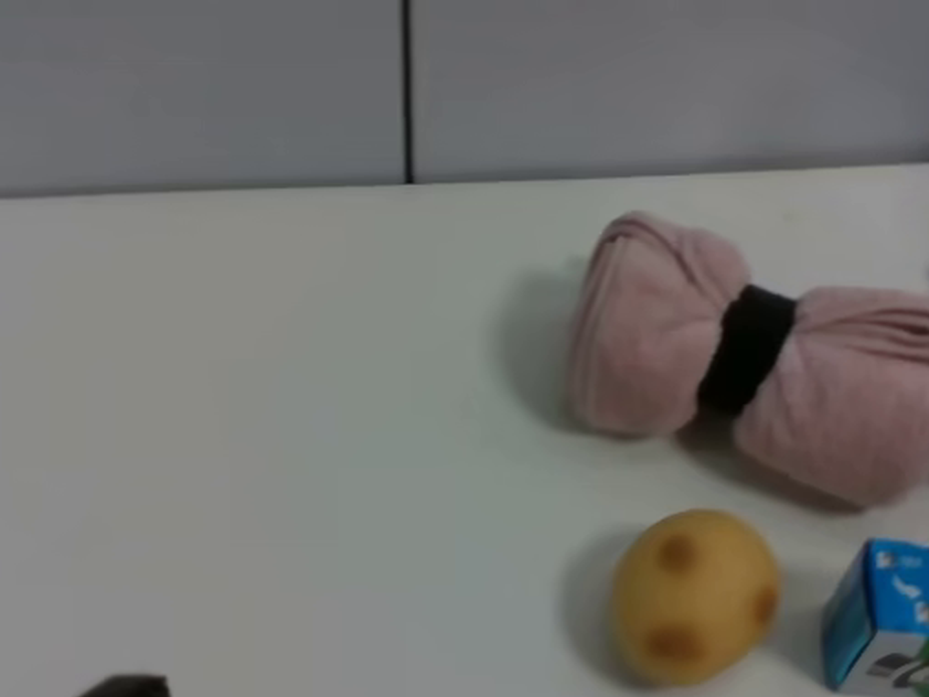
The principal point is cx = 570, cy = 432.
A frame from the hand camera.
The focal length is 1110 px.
### Along the camera axes (x right, y down, z forward), how far is the potato from the camera in each direction? Give signed values in millimeters.
(47, 56, 419)

